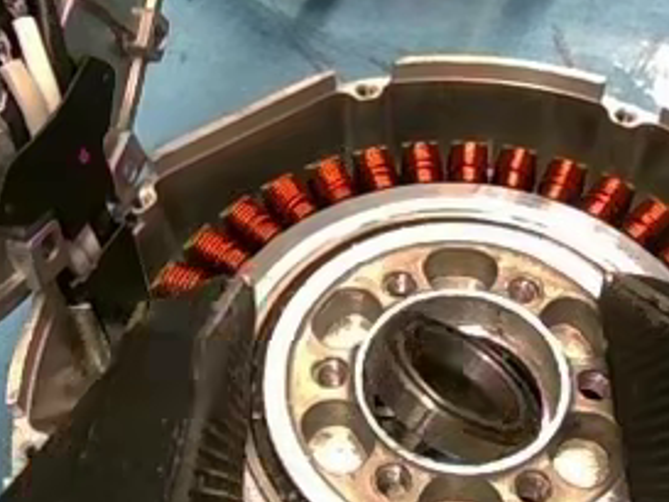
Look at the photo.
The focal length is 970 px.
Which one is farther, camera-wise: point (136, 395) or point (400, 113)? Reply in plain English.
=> I'd go with point (400, 113).
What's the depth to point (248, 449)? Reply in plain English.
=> I'd estimate 3.8 inches.
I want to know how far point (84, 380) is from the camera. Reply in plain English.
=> 4.3 inches from the camera.
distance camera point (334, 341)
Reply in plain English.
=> Its depth is about 4.1 inches.
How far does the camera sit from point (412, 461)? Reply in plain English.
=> 3.6 inches or so.
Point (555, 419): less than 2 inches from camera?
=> no
